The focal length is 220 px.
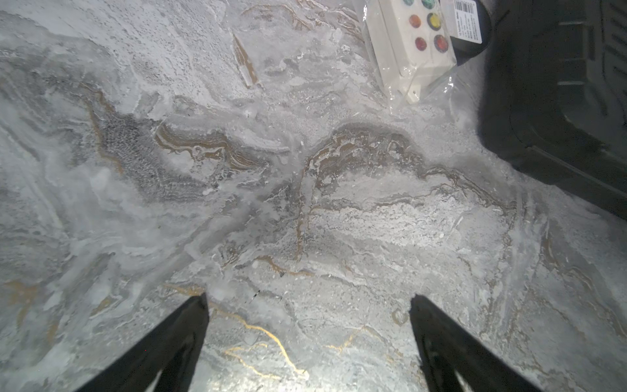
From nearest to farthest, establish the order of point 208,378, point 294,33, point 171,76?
point 208,378, point 171,76, point 294,33

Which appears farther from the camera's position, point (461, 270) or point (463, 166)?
point (463, 166)

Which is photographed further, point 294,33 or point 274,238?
point 294,33

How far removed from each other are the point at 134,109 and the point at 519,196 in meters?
0.37

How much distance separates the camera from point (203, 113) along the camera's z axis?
179mm

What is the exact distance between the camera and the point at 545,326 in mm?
205

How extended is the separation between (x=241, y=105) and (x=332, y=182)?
9.9cm

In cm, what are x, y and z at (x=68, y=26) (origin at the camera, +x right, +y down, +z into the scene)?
(-18.9, -11.6, 17.1)

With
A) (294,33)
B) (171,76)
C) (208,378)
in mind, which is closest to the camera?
(208,378)

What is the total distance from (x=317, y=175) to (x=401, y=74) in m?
0.11

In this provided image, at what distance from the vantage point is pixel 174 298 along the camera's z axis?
0.494 ft

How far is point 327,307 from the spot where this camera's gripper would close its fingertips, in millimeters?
84

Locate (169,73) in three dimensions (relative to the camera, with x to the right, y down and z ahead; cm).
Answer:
(-11.4, -8.6, 18.0)

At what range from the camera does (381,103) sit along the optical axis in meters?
0.22

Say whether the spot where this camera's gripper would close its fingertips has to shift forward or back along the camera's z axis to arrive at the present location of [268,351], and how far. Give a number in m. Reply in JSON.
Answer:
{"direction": "forward", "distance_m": 0.060}

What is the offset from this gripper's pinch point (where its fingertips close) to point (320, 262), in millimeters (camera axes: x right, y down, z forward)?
(9, 7, 80)

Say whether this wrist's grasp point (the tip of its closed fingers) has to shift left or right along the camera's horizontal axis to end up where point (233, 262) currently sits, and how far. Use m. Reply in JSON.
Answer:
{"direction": "left", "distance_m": 0.056}

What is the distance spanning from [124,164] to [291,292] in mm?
152

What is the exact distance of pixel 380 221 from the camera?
0.19 m

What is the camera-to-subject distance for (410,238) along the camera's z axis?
0.20 m

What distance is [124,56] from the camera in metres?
0.17

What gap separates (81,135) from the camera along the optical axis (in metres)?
0.16

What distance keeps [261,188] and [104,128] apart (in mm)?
122

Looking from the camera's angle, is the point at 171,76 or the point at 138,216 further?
the point at 171,76

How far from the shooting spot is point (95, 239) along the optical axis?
14.8 cm

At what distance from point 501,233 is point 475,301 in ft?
0.23

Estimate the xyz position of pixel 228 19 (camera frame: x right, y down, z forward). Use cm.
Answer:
(-7.4, -14.3, 20.1)
